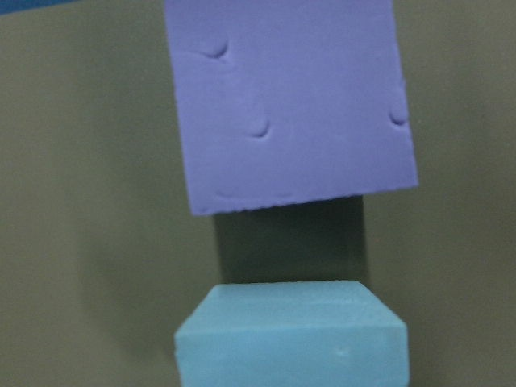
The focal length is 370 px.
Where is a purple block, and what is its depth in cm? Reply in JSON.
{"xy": [293, 110], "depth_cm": 9.9}
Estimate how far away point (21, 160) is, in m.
0.163
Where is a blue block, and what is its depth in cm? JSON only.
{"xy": [326, 334], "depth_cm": 9.6}
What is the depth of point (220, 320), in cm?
10.6
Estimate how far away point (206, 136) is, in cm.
9.9
